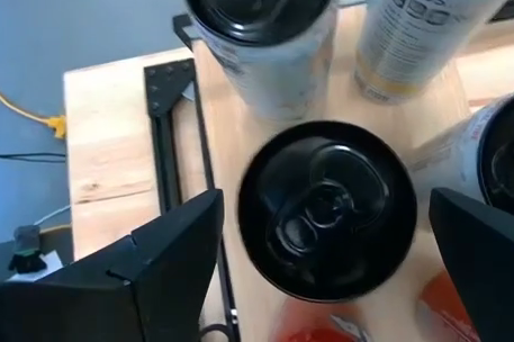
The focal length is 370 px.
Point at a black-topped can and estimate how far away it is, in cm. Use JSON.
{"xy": [328, 203], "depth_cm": 11.0}
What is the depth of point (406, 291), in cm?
24.8
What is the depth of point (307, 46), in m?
0.13
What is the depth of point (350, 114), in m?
0.27
